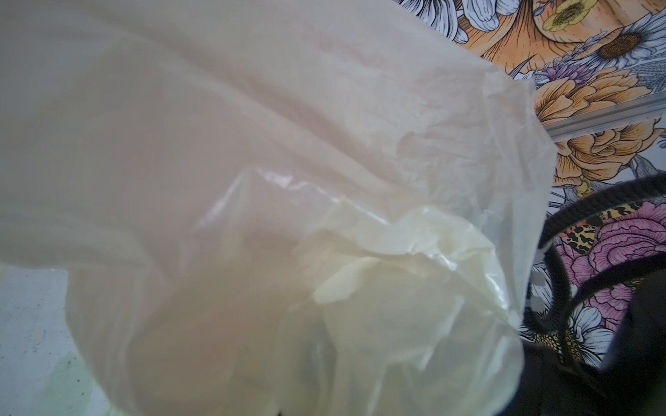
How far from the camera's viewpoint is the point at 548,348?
13.0 cm

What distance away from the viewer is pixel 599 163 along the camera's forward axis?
0.59 meters

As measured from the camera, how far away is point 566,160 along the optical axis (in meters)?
0.64

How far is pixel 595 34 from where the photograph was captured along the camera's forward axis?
17.26 inches

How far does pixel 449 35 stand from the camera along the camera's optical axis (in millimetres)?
478

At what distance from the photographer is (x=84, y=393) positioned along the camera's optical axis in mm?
173

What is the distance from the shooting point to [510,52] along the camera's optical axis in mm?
494

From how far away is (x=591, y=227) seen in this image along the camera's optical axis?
57.1 cm

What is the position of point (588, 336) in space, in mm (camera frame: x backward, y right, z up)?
(-530, 599, -288)

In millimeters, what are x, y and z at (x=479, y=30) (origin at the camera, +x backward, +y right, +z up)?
(-462, 308, 314)

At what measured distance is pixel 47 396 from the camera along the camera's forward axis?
0.533ft
